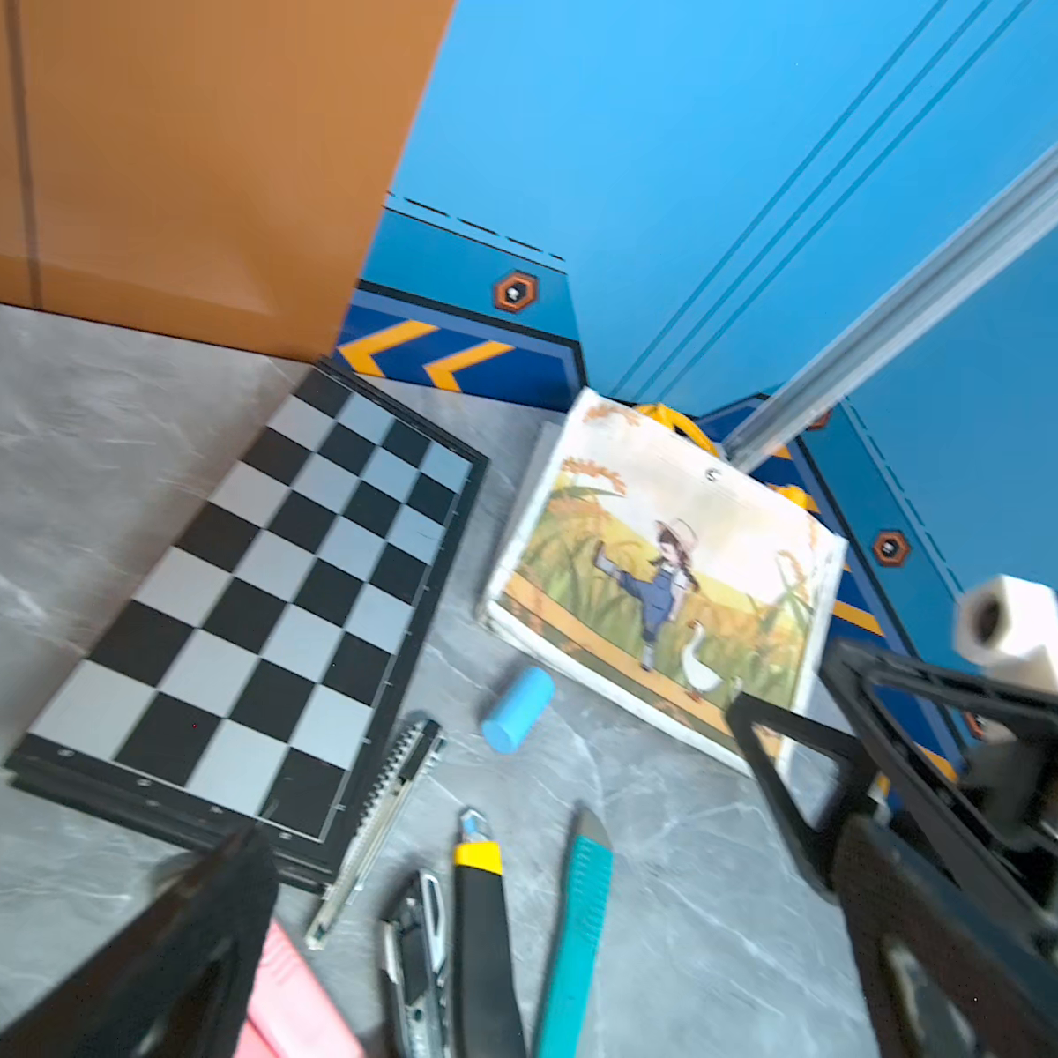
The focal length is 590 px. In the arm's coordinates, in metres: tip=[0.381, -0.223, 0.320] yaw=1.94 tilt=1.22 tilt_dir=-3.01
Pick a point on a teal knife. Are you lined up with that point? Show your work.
Teal knife: at (593, 857)
Spot straight below the gripper: (231, 977)
Offset right in the picture ≈ 0.210 m
Offset up in the picture ≈ 0.070 m
Picture right, in the arm's axes = (cos(yaw), sin(yaw)) = (cos(1.94), sin(1.94)) = (-0.361, 0.933)
Picture up, in the arm's axes = (-sin(yaw), cos(yaw)) = (-0.933, -0.361)
Move = offset right × picture right + offset up × picture up = 0.210 × (-0.361, 0.933) + 0.070 × (-0.933, -0.361) = (-0.141, 0.171) m
Goal = tip + move = (0.381, -0.223) + (-0.141, 0.171) = (0.240, -0.052) m
Distance to move = √((-0.141)² + 0.171²) = 0.222 m
Lined up (within 0.02 m)? 0.222 ≥ 0.02, so no
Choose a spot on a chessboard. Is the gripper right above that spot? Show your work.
Chessboard: at (218, 721)
Spot straight below the gripper: (231, 977)
Offset right in the picture ≈ -0.045 m
Offset up in the picture ≈ 0.099 m
Picture right, in the arm's axes = (cos(yaw), sin(yaw)) = (cos(1.94), sin(1.94)) = (-0.361, 0.933)
Picture up, in the arm's axes = (-sin(yaw), cos(yaw)) = (-0.933, -0.361)
Move = offset right × picture right + offset up × picture up = -0.045 × (-0.361, 0.933) + 0.099 × (-0.933, -0.361) = (-0.076, -0.078) m
Goal = tip + move = (0.381, -0.223) + (-0.076, -0.078) = (0.305, -0.301) m
Distance to move = √((-0.076)² + (-0.078)²) = 0.109 m
Lined up (within 0.02 m)? 0.109 ≥ 0.02, so no
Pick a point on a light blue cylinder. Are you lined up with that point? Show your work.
Light blue cylinder: at (505, 729)
Spot straight below the gripper: (231, 977)
Offset right in the picture ≈ 0.130 m
Offset up in the picture ≈ 0.135 m
Picture right, in the arm's axes = (cos(yaw), sin(yaw)) = (cos(1.94), sin(1.94)) = (-0.361, 0.933)
Picture up, in the arm's axes = (-sin(yaw), cos(yaw)) = (-0.933, -0.361)
Move = offset right × picture right + offset up × picture up = 0.130 × (-0.361, 0.933) + 0.135 × (-0.933, -0.361) = (-0.173, 0.073) m
Goal = tip + move = (0.381, -0.223) + (-0.173, 0.073) = (0.208, -0.150) m
Distance to move = √((-0.173)² + 0.073²) = 0.188 m
Lined up (within 0.02 m)? 0.188 ≥ 0.02, so no
